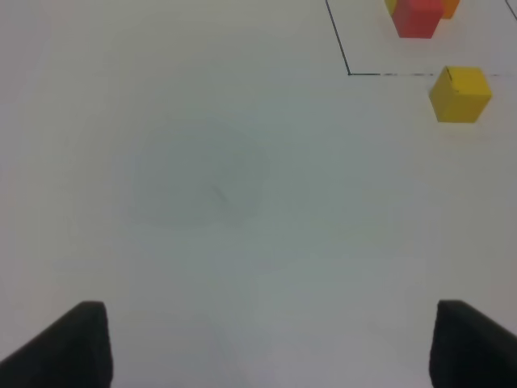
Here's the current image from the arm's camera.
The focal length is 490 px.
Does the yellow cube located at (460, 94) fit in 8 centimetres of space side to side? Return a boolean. true
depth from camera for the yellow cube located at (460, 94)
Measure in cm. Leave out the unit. 46.9
